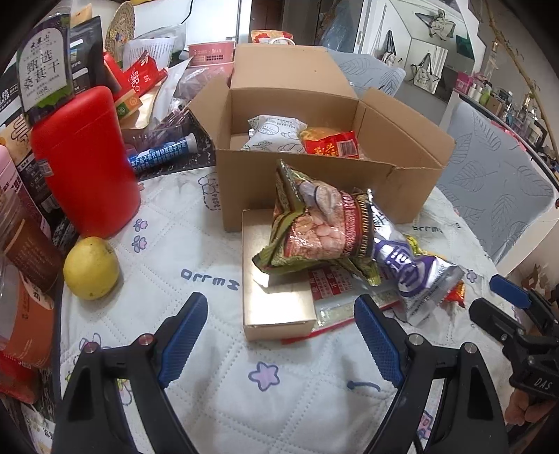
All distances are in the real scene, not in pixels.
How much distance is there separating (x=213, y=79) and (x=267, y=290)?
254 millimetres

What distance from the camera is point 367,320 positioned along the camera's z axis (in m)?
0.094

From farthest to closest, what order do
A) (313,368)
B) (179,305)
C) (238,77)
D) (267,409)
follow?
(238,77) > (179,305) > (313,368) > (267,409)

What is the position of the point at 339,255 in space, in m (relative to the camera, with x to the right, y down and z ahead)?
(0.037, 0.011, 0.125)

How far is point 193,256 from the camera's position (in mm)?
183

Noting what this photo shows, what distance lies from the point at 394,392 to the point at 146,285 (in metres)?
0.228

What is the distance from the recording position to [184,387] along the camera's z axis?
0.375 ft

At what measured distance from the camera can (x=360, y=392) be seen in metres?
0.120

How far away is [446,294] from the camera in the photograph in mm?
128

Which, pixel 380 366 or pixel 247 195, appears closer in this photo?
pixel 380 366

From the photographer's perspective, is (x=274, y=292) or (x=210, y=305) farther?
(x=210, y=305)

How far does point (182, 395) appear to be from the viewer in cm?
11.0

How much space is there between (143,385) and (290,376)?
11.1cm

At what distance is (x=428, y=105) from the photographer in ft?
4.543

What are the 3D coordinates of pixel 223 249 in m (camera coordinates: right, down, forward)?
(-0.050, 0.012, 0.192)

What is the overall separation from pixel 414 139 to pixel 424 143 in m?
0.019

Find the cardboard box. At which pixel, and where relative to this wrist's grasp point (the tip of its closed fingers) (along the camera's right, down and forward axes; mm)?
[250, 183], offset (-21, -76, 31)

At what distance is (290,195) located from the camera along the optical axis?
13.5 cm
